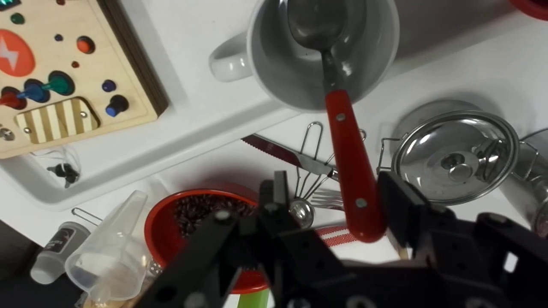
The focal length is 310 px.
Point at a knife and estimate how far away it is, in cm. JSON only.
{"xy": [259, 142], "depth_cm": 32.1}
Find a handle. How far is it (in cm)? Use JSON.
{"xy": [366, 221], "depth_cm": 13.8}
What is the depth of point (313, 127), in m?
0.30
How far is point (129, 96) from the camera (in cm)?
27.7
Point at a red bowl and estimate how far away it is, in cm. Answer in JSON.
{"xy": [164, 240], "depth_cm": 36.4}
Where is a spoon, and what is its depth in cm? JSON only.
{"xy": [317, 16], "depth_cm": 20.2}
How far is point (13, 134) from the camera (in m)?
0.32
